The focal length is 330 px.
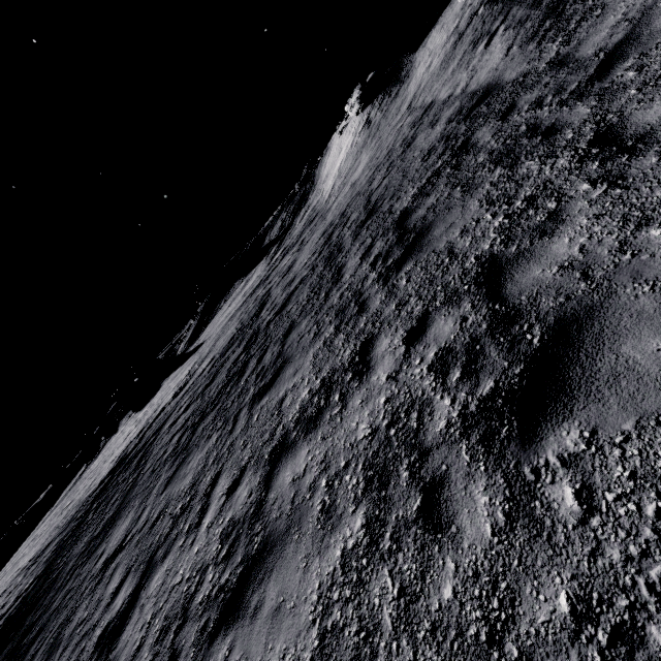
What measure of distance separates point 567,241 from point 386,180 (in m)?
8.40

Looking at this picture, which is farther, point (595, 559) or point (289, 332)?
point (289, 332)

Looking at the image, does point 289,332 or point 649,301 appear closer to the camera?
point 649,301

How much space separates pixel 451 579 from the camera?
2330 mm

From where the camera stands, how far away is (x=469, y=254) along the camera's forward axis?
4781 mm

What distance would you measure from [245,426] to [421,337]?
4592 mm

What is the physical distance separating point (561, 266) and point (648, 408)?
1729 millimetres

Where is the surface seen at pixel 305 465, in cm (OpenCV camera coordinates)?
(-35, 187, 458)

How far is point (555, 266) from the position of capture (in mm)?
3422

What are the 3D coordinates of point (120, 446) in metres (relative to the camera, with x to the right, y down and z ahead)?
(-13.11, 7.25, 20.61)

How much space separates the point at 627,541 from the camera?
181cm

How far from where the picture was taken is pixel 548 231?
382 centimetres

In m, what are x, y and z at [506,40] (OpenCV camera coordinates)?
(5.10, -8.39, 9.57)

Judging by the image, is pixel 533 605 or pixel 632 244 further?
pixel 632 244

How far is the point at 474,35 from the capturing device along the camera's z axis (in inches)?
491

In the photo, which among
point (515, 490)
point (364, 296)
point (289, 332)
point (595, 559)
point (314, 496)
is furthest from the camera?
point (289, 332)

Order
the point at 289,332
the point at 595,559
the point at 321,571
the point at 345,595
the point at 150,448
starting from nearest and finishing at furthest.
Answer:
the point at 595,559
the point at 345,595
the point at 321,571
the point at 289,332
the point at 150,448

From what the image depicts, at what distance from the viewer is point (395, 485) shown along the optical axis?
3.21 metres

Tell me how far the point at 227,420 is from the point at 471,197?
285 inches

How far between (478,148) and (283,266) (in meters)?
11.4

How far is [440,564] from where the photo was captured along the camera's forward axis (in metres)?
2.45

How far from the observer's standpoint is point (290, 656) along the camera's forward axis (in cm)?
291

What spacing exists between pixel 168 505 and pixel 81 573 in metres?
4.98
